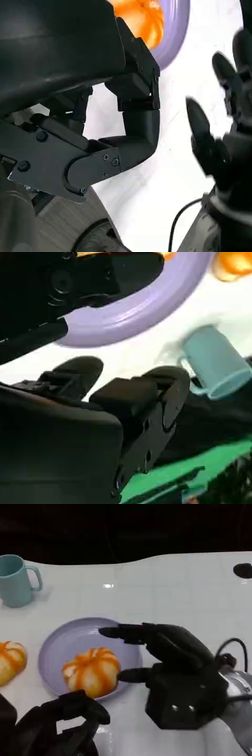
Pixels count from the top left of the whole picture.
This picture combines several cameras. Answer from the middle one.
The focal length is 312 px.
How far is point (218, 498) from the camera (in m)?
3.681
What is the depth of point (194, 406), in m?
0.921
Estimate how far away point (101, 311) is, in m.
0.341
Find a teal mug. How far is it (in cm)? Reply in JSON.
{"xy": [212, 360], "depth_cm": 45.7}
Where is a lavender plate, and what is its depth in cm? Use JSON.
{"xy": [188, 278], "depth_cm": 34.4}
